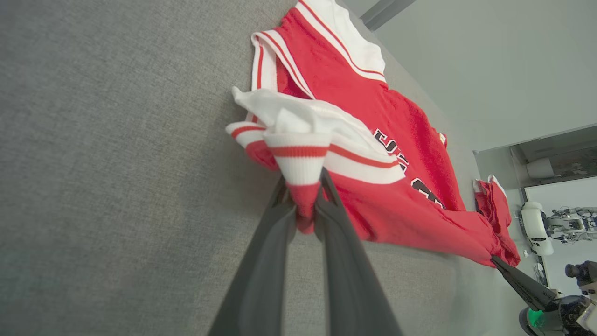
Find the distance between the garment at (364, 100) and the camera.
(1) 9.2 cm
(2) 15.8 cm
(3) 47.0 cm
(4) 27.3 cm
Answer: 4
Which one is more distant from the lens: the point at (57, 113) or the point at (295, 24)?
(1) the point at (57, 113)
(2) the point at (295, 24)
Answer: 2
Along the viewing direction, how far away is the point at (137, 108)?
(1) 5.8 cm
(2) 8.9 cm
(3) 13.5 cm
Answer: 3
